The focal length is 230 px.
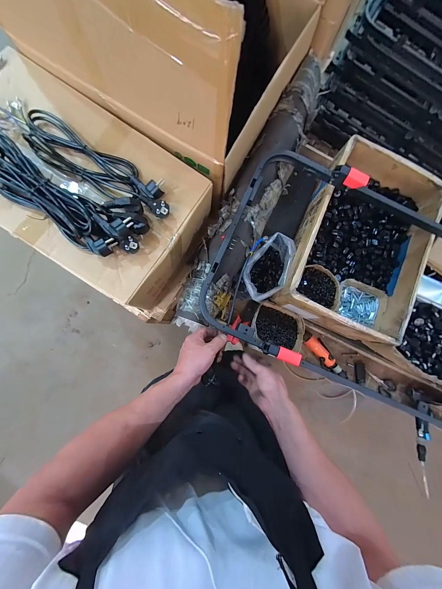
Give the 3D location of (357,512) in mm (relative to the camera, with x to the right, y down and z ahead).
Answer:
(217, 347, 363)

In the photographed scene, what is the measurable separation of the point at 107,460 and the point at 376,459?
1616 mm

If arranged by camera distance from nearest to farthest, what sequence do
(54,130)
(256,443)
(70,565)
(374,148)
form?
(70,565) → (256,443) → (54,130) → (374,148)

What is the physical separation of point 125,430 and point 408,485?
5.522 feet

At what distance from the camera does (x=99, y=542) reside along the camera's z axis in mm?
219

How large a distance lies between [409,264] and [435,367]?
0.331m

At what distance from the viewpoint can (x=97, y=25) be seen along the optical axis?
383mm

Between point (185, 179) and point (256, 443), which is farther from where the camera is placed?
point (185, 179)

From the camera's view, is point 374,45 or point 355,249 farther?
point 374,45

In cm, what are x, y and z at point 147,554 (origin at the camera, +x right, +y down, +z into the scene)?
(-6.4, 22.9, 20.7)

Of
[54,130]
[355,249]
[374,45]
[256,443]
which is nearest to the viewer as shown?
[256,443]

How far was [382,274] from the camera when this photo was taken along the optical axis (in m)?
0.766

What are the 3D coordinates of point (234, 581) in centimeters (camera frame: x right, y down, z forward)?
(1.2, 25.7, 20.8)

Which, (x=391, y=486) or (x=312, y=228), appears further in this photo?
(x=391, y=486)

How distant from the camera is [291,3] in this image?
620 mm

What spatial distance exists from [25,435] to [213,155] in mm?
1571

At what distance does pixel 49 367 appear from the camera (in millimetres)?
1284

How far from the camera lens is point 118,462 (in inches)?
14.42

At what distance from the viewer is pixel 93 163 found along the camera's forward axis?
0.538 meters

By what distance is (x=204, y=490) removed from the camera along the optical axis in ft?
0.958

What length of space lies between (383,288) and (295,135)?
547 mm

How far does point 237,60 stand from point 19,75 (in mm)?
530

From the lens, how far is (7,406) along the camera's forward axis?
122.8 cm
